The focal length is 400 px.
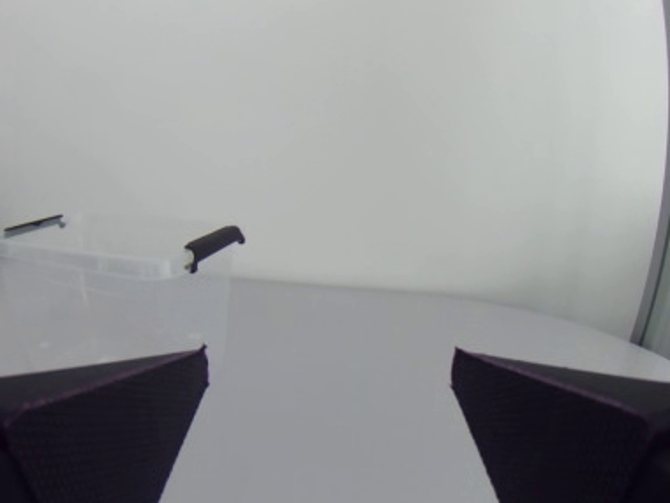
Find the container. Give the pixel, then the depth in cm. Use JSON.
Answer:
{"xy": [96, 255], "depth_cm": 29.8}

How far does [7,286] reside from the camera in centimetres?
34.3

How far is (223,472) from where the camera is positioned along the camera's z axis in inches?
11.88

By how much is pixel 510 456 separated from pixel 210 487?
0.969ft

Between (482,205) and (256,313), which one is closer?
(256,313)

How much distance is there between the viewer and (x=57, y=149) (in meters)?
0.78

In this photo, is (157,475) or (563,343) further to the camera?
(563,343)

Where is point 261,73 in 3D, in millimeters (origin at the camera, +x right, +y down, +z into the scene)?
(-142, -347, 719)

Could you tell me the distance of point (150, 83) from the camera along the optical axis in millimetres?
734

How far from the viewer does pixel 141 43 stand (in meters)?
0.71

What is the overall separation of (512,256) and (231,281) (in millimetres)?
580

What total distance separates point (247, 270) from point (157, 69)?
47.5 cm

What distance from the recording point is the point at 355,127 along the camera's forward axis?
2.415 ft

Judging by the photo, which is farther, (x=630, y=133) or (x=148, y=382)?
(x=630, y=133)

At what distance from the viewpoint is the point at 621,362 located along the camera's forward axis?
499 mm

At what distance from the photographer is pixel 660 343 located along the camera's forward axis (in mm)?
543

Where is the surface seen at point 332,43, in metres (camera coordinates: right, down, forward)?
(-0.005, -0.399, 0.697)

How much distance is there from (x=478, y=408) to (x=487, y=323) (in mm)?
618
